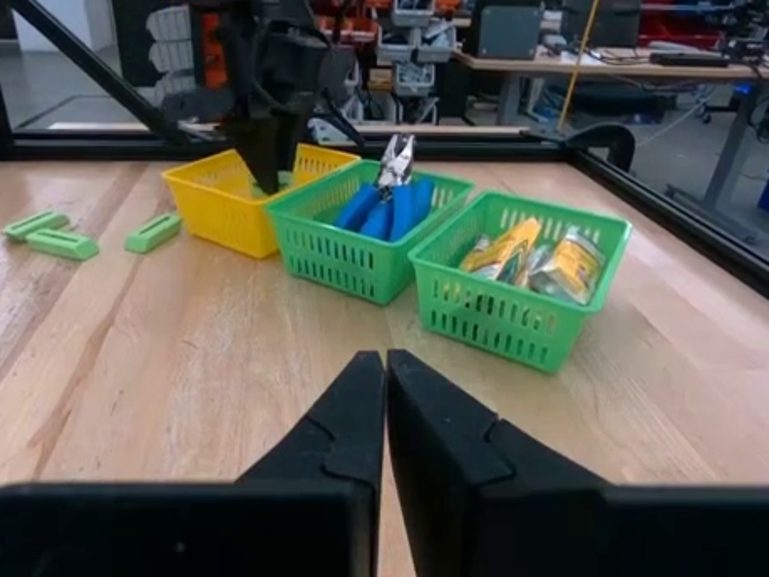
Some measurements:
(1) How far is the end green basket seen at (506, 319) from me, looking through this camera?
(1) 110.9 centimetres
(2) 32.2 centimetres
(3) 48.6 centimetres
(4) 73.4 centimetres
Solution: 2
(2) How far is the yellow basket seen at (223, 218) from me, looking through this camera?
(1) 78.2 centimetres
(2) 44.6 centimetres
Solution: 2
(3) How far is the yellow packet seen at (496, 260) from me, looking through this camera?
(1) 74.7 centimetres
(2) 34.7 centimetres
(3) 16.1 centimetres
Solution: 2
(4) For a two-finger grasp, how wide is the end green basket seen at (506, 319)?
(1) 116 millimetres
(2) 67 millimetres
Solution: 1
